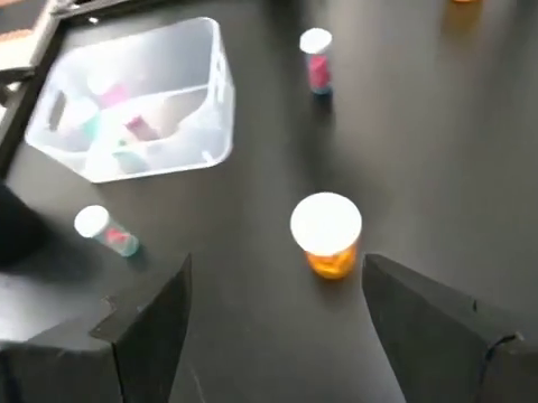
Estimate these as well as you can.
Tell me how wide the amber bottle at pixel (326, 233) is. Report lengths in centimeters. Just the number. 4.4
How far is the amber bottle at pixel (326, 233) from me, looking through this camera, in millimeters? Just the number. 241
